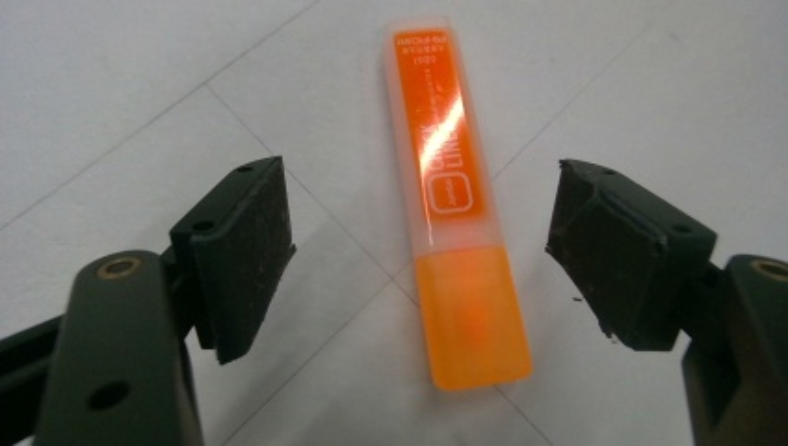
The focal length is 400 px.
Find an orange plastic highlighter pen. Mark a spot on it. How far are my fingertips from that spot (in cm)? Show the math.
Where the fingertips would meet: at (411, 205), depth ≈ 10.8 cm
Orange plastic highlighter pen: at (456, 214), depth ≈ 11.3 cm
Forward = object depth − fingertip depth = 11.3 − 10.8 = 0.5 cm
Right of the fingertips ≈ 1.3 cm
Down from the fingertips ≈ 0.2 cm
Straight-line distance = √(forward² + right² + down²) = √(0.5² + 1.3² + 0.2²) = 1.4 cm
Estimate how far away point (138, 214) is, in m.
0.125
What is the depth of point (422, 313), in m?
0.113
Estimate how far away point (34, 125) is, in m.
0.129
